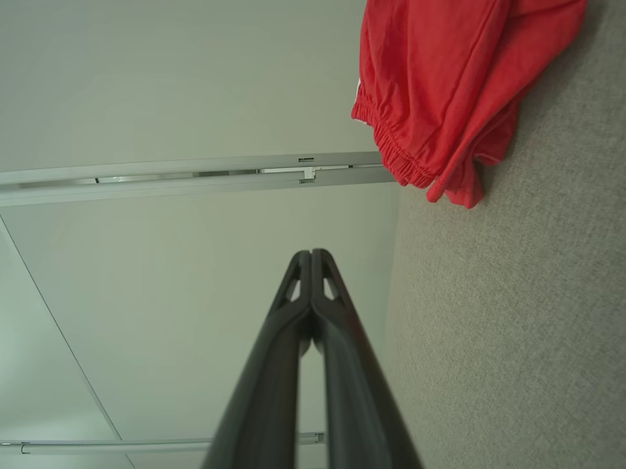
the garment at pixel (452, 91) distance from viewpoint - 6.9 in
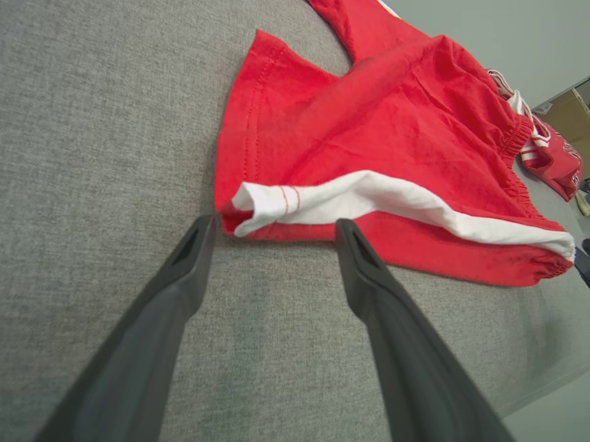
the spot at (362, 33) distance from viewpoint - 9.4 in
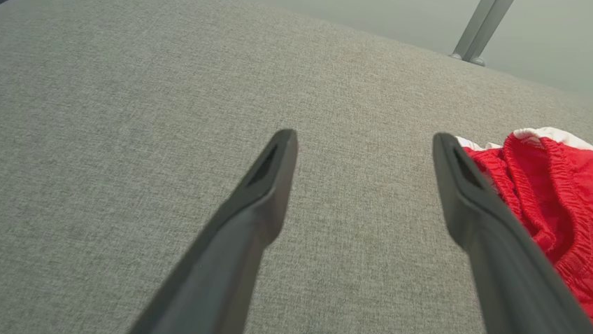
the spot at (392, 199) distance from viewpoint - 8.9 in
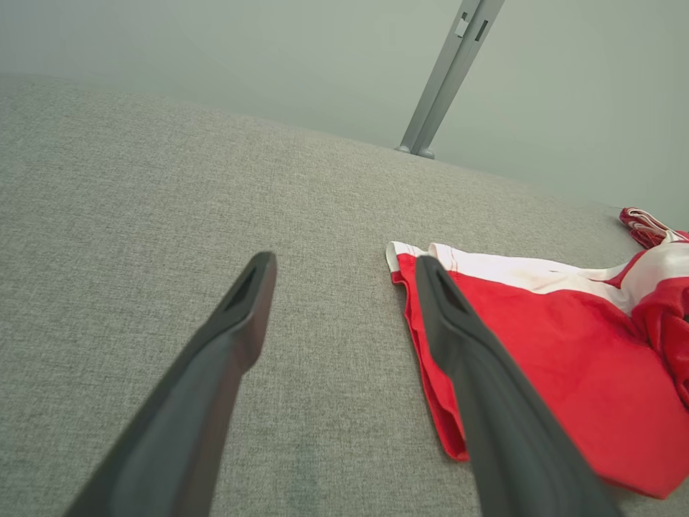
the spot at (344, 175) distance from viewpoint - 12.8 in
